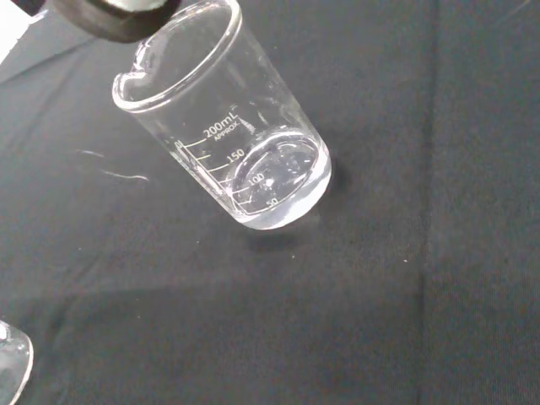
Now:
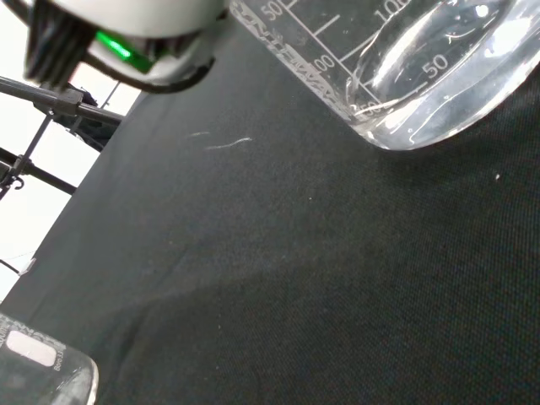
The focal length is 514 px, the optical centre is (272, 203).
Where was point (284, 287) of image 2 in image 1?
[184, 296]
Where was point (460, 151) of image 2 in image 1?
[280, 237]
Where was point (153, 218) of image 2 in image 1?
[55, 222]
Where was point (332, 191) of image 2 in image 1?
[212, 240]
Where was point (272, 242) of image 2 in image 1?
[173, 266]
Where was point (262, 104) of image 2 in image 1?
[154, 150]
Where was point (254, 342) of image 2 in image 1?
[166, 327]
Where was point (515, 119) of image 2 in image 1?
[305, 228]
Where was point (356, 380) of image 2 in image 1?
[226, 347]
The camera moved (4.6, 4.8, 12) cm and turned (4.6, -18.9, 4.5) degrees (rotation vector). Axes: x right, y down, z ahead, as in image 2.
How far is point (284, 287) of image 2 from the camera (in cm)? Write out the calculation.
Same point in image 1: (184, 296)
Lens distortion: small
Corrected for the turn = (184, 296) rotated by (-4.6, 18.9, -4.5) degrees = (364, 340)
Parallax in x = 364 - 284 = 80 px
Pixels from centre = 364 - 272 = 92 px
Depth = (focal length × move right - pixels from centre × move ahead) / parallax = (514 × 4.6 - 92 × 12) / 80 = (2364.4 - 1104) / 80 = 1260.4 / 80 = 15.8 cm
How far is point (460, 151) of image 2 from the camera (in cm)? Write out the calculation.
Same point in image 1: (280, 237)
Lens distortion: small
Corrected for the turn = (280, 237) rotated by (-4.6, 18.9, -4.5) degrees = (462, 275)
Parallax in y = 275 - 151 = 124 px
Pixels from centre = 275 - 203 = 72 px
Depth = (focal length × move down - pixels from centre × move ahead) / parallax = (514 × 4.8 - 72 × 12) / 124 = (2467.2 - 864) / 124 = 1603.2 / 124 = 12.9 cm
